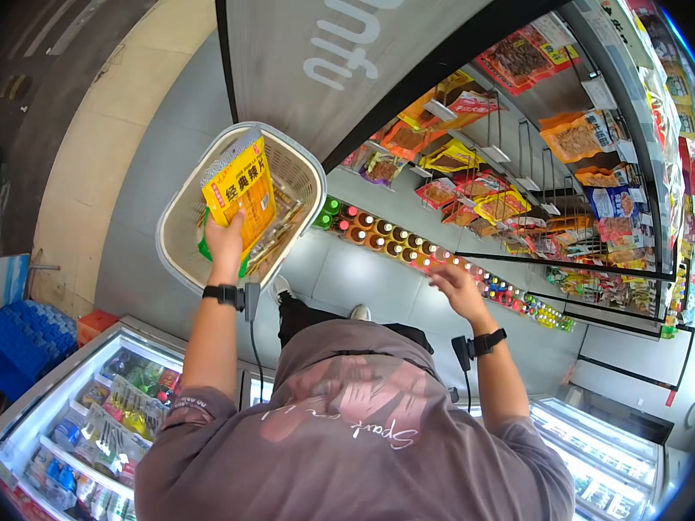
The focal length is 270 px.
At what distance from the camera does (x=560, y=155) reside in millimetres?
574

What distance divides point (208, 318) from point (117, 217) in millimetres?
1829

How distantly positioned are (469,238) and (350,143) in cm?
122.2

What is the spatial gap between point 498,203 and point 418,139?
1.732 ft

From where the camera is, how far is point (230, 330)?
39.6 cm

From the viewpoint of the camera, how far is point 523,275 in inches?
73.97

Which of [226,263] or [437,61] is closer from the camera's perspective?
[437,61]

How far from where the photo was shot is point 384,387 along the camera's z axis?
312 mm

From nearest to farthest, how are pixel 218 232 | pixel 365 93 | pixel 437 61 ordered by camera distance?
pixel 437 61 → pixel 365 93 → pixel 218 232

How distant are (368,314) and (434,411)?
1.186 meters

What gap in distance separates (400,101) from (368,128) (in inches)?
5.27

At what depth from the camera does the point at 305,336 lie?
1.900 ft

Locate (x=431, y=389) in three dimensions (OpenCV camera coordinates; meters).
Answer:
(0.124, 0.188, 0.343)

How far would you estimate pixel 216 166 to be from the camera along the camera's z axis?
0.373m

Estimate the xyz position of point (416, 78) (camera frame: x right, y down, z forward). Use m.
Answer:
(0.101, -0.257, 0.305)

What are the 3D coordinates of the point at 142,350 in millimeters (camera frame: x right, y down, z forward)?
(-987, 446, 956)

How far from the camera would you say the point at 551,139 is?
0.530 m

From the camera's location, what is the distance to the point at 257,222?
1.745 feet

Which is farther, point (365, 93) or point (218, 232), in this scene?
point (218, 232)

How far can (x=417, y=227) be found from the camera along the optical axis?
4.622 feet

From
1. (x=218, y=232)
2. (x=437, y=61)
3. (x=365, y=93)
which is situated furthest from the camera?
(x=218, y=232)

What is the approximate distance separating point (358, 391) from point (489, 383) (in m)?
0.263
